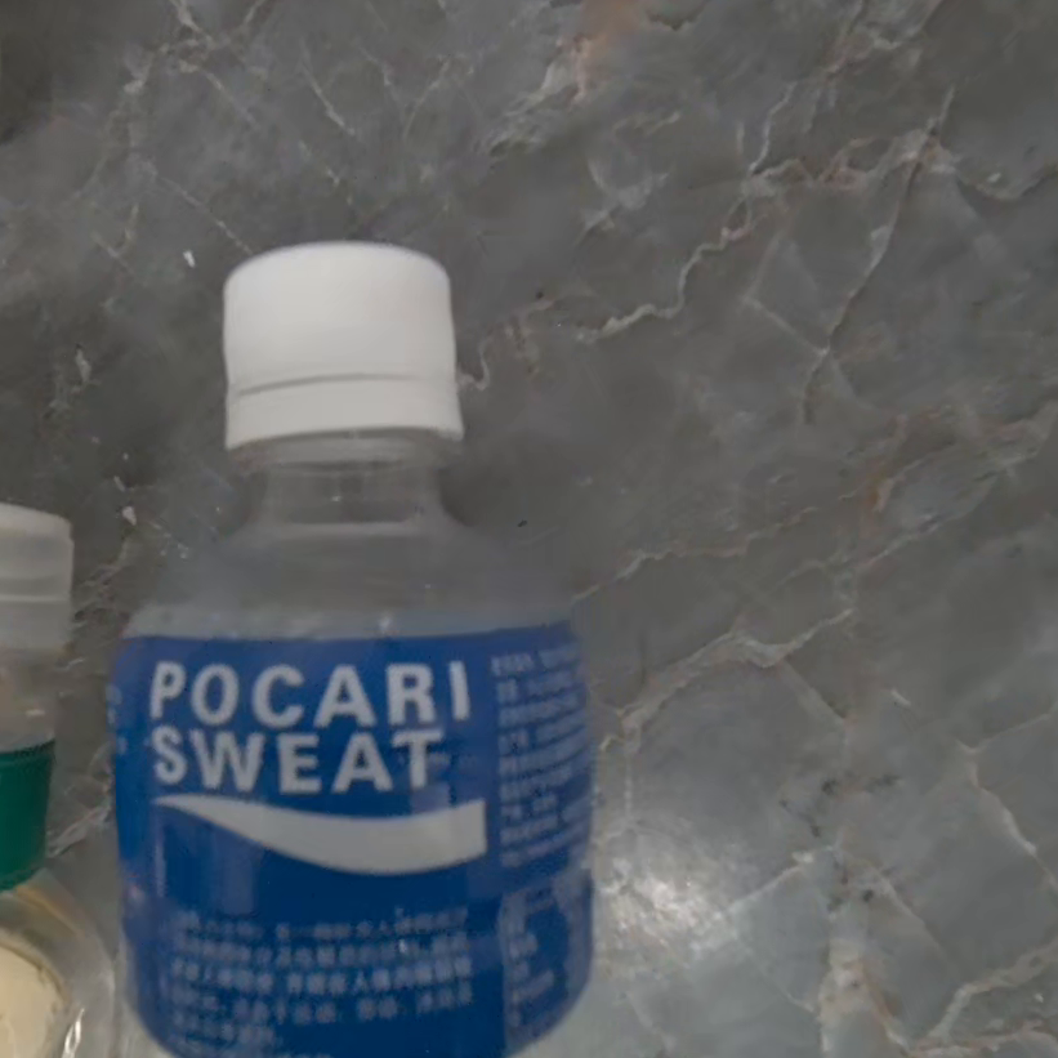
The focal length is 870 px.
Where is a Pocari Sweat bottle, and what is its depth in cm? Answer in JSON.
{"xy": [347, 686], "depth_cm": 9.1}
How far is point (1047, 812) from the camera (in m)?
0.157
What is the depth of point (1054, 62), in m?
0.144
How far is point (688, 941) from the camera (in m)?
0.159
